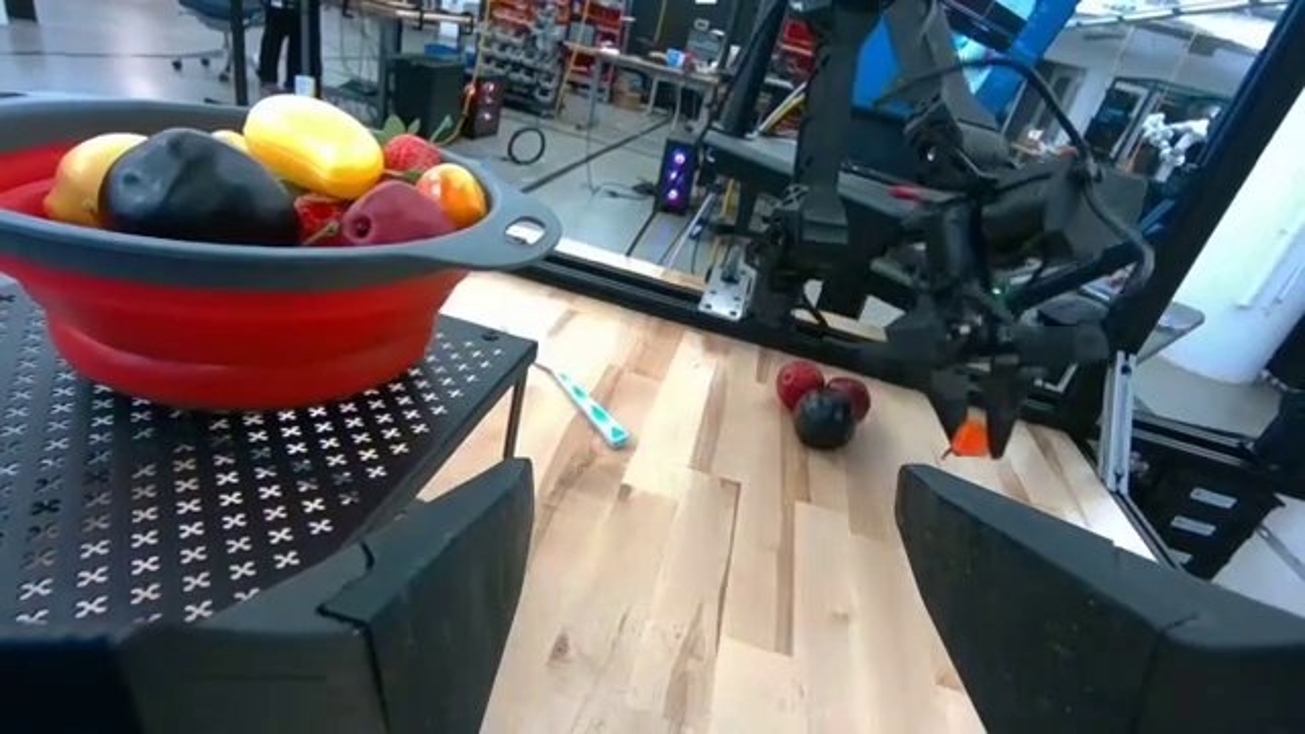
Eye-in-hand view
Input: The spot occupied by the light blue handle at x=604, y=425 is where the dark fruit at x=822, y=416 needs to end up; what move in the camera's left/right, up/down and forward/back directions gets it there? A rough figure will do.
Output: Left: 16 cm, down: 0 cm, back: 5 cm.
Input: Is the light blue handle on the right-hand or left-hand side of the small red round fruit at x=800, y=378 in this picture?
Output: Left.
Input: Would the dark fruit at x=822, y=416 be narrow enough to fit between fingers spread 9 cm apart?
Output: Yes.
